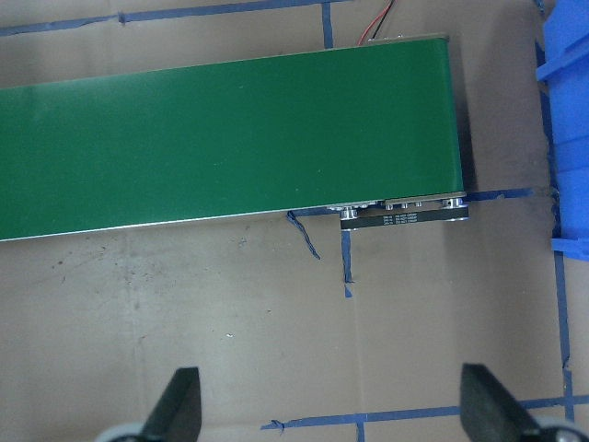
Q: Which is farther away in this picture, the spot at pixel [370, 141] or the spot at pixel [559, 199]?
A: The spot at pixel [559, 199]
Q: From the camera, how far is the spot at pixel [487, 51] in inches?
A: 19.1 inches
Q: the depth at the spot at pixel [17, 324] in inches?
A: 19.5 inches
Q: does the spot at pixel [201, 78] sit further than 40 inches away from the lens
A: Nope
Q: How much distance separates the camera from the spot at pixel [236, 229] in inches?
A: 19.3 inches
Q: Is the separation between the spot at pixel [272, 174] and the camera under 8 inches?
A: Nope
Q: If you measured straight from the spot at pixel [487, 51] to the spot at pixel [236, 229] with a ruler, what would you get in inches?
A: 13.8 inches
